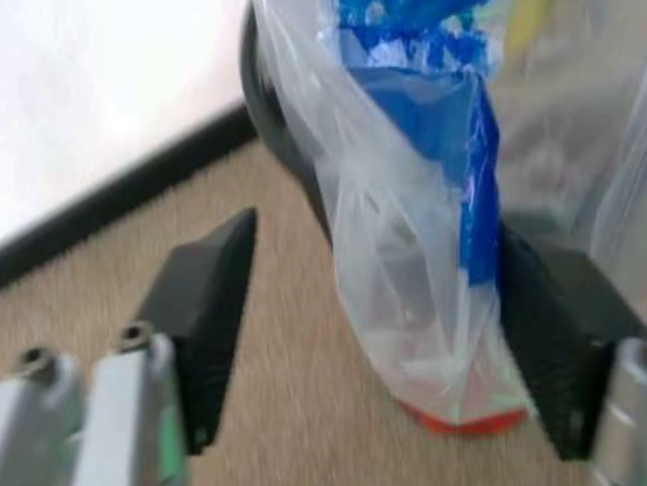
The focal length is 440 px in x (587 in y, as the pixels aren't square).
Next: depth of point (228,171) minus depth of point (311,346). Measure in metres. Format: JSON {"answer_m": 0.130}
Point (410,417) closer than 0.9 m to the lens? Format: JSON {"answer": true}
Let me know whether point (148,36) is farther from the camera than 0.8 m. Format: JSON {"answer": false}
